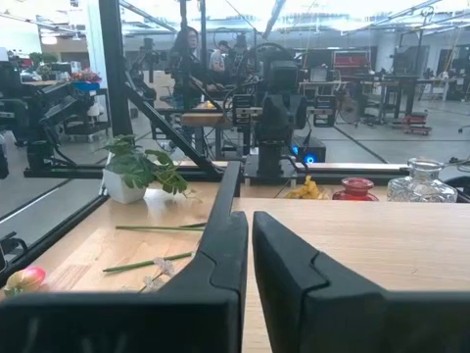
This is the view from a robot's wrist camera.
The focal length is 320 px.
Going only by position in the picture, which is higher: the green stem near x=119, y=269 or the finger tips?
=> the finger tips
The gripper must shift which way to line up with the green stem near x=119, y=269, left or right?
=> left
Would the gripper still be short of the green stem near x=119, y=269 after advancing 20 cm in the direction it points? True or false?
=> true
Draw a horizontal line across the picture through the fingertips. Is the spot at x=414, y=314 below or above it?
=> below
